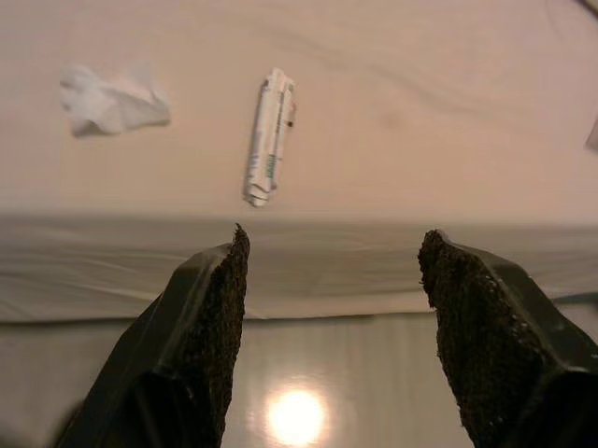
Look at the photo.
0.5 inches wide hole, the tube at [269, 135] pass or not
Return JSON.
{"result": false}
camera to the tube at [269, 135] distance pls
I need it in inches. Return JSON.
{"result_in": 14.1}
